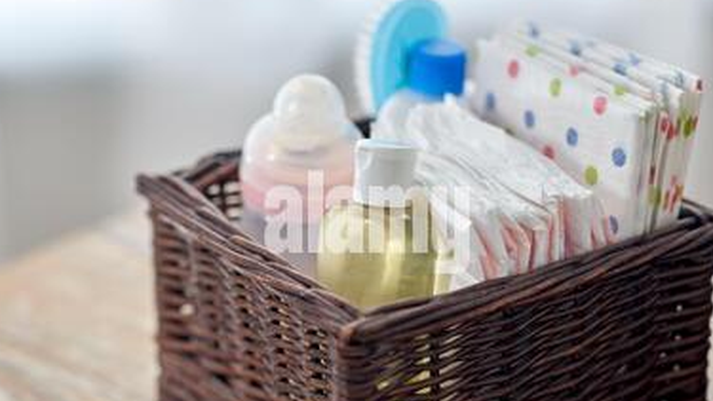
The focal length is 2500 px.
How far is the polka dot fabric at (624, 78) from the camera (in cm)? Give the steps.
Opposite edges: (530, 21), (674, 216)
Actual span ≈ 11.9 cm
Apparent span = √((674 - 530)² + (216 - 21)²) = 242 px
Distance from the camera = focal length · actual span / apparent span = 2500 · 11.9 / 242 = 122.9 cm
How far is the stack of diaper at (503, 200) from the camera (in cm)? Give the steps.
Opposite edges: (449, 98), (520, 273)
Actual span ≈ 9.1 cm
Apparent span = √((520 - 449)² + (273 - 98)²) = 189 px
Distance from the camera = focal length · actual span / apparent span = 2500 · 9.1 / 189 = 120.4 cm
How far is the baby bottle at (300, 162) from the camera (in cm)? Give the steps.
Opposite edges: (333, 82), (261, 243)
Actual span ≈ 8.9 cm
Apparent span = √((333 - 261)² + (243 - 82)²) = 176 px
Distance from the camera = focal length · actual span / apparent span = 2500 · 8.9 / 176 = 126.4 cm
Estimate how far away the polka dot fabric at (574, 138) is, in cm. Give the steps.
Opposite edges: (478, 42), (648, 207)
Actual span ≈ 11.8 cm
Apparent span = √((648 - 478)² + (207 - 42)²) = 237 px
Distance from the camera = focal length · actual span / apparent span = 2500 · 11.8 / 237 = 124.5 cm
